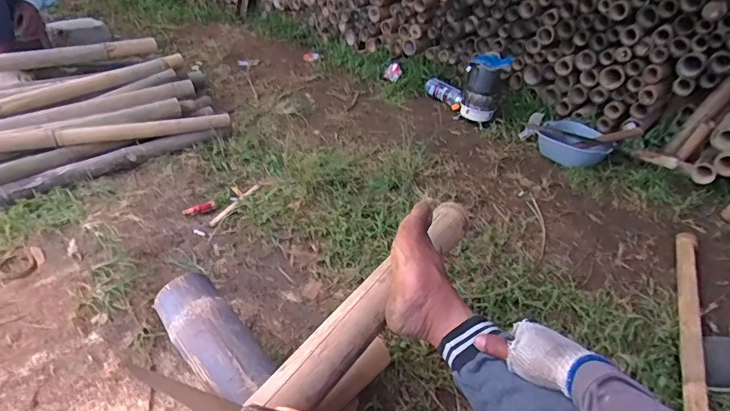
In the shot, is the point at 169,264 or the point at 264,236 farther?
the point at 264,236

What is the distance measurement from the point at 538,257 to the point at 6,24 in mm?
2061

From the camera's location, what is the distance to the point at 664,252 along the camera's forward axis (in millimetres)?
1218

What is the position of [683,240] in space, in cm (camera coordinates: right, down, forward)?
(84.9, 9.3, 124.6)

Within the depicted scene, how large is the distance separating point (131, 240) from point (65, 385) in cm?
38.1

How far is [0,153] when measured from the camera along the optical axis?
4.121 feet

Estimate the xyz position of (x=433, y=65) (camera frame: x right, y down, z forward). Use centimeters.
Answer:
(30.3, -61.8, 205.3)

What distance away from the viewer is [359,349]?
2.211 feet

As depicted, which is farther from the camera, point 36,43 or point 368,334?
point 36,43

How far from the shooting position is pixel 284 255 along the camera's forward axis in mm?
1124

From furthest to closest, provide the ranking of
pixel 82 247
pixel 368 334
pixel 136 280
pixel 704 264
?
1. pixel 704 264
2. pixel 82 247
3. pixel 136 280
4. pixel 368 334

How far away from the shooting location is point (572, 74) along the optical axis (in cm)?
166.0

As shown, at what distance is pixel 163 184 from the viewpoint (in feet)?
4.430

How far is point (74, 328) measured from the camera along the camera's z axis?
2.933ft

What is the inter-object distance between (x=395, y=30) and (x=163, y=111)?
1.136m

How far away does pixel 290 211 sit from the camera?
125.6 centimetres

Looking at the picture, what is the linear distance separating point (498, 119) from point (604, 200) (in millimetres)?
473

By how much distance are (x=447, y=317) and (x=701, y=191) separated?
122.7cm

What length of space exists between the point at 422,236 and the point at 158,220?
2.505ft

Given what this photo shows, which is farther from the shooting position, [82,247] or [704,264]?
[704,264]

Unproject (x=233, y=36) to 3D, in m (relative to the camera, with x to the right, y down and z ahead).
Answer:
(-0.731, -0.944, 2.599)

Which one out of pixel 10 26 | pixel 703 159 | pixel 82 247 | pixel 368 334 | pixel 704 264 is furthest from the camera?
pixel 10 26

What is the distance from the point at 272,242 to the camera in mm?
1153
